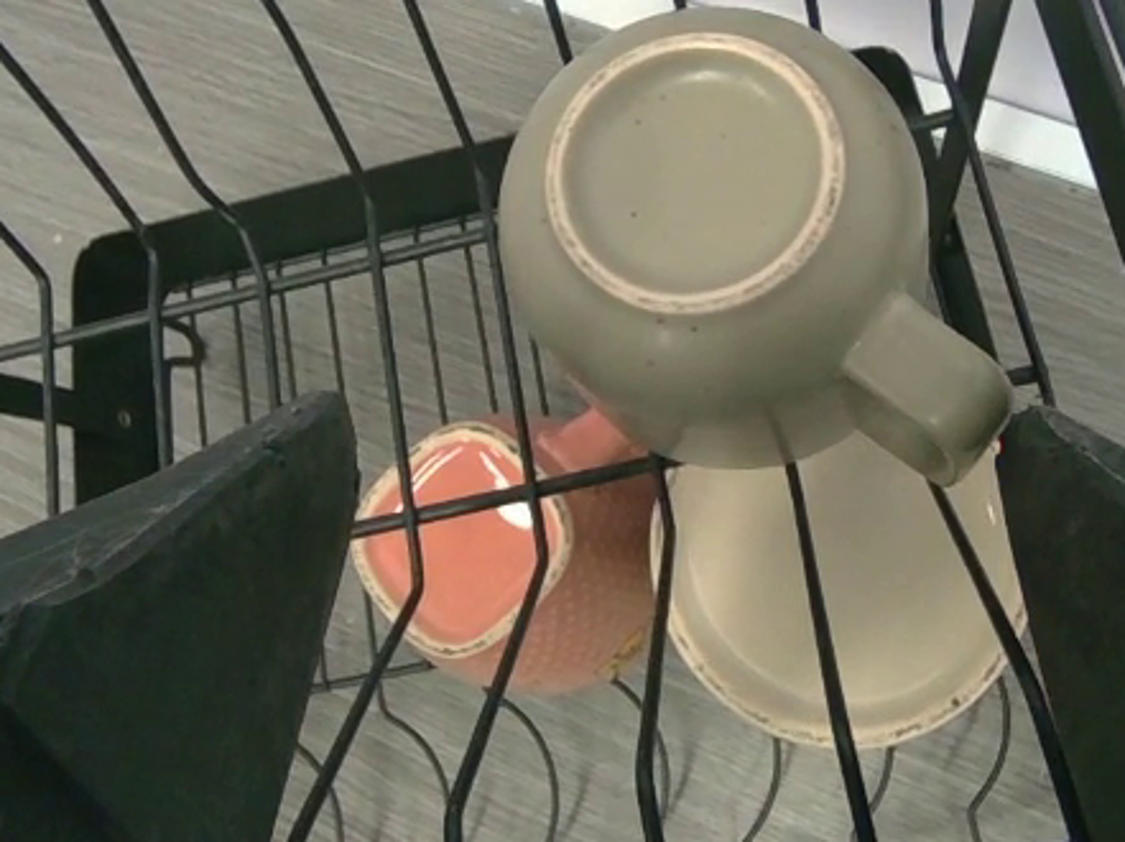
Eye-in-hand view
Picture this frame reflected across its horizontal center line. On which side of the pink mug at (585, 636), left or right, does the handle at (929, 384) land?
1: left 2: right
2: right

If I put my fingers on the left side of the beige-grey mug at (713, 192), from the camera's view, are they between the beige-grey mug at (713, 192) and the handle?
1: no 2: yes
1: no

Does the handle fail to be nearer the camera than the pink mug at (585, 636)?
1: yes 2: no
2: no

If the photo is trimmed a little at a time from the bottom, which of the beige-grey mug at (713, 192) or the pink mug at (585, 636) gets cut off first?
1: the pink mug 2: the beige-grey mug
1: the pink mug

